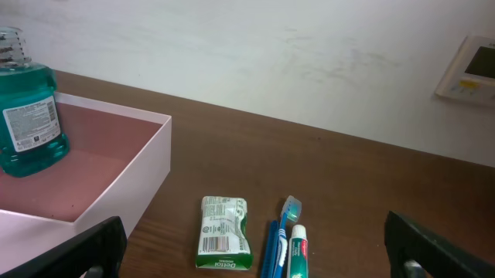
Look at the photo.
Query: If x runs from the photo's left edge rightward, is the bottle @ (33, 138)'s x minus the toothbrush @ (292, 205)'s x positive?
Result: No.
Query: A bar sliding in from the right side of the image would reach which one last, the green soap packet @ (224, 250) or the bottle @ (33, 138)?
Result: The bottle.
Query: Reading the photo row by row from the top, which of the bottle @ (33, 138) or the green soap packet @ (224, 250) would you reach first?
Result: The bottle.
